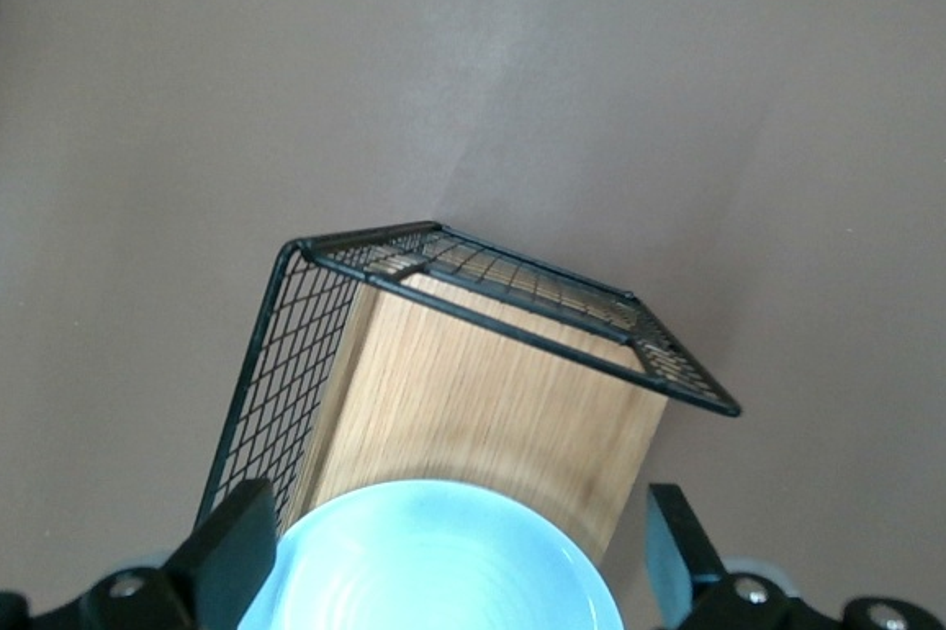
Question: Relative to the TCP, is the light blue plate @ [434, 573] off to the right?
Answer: No

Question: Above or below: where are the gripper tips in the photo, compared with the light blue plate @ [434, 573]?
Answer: Above

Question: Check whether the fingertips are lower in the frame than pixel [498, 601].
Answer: No

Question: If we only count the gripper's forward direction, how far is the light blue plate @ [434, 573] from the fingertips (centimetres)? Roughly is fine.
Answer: 13

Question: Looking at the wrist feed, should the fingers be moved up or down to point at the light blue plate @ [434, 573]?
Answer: down

